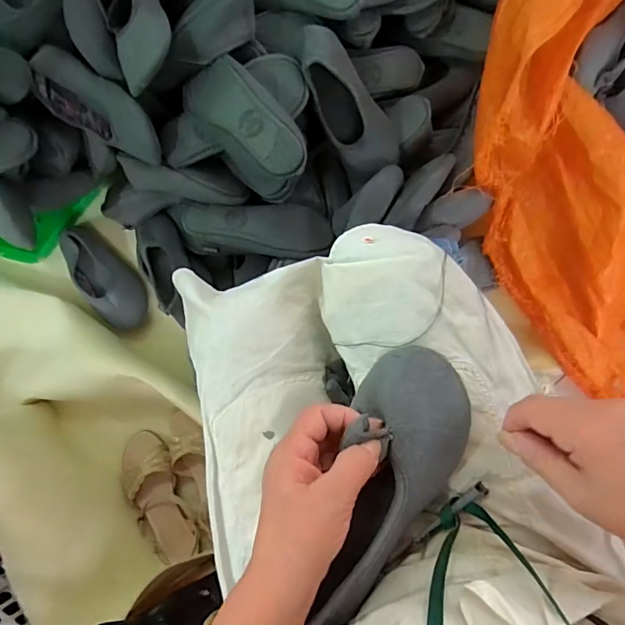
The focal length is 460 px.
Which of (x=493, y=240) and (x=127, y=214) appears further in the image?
(x=127, y=214)

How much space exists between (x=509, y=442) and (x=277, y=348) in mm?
207

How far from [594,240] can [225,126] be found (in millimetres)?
572

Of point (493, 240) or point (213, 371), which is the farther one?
point (493, 240)

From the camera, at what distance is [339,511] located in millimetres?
281

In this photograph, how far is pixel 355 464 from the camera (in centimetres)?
29.3

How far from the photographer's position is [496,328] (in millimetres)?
396

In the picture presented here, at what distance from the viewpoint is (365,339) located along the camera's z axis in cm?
38.3

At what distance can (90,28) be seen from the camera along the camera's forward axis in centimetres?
66.8

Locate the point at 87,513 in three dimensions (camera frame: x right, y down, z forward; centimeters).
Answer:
(-37.4, 33.6, 78.0)

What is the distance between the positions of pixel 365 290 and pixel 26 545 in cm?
71.4

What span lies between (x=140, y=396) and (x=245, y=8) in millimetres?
703

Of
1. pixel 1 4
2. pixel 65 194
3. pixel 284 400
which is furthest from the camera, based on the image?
pixel 65 194

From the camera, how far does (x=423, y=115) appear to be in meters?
0.736

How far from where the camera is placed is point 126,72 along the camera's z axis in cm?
64.8

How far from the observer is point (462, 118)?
31.38 inches

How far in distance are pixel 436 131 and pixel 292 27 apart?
0.960 feet

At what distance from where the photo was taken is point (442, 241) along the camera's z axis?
26.23 inches

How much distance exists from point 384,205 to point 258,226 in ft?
0.666

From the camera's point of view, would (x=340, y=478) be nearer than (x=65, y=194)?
Yes

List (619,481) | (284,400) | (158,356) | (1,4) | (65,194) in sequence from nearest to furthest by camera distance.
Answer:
(619,481) < (284,400) < (1,4) < (65,194) < (158,356)

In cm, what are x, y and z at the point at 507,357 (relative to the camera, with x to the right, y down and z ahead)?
(16.9, 3.9, 39.2)

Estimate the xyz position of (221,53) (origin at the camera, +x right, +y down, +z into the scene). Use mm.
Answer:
(-124, -356, 657)
